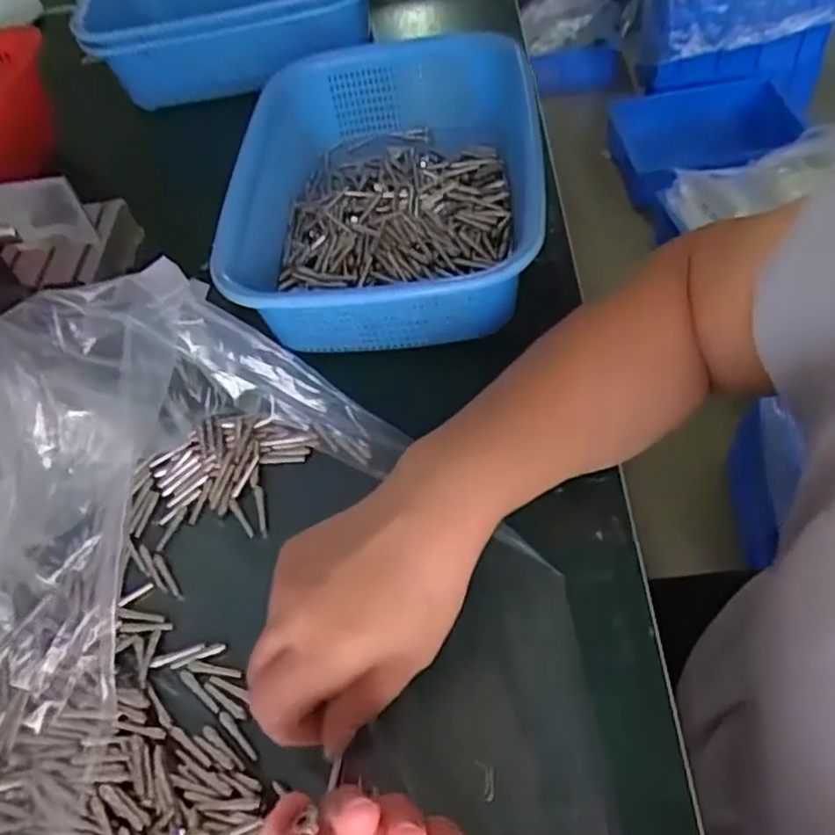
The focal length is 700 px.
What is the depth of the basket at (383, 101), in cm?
50.3
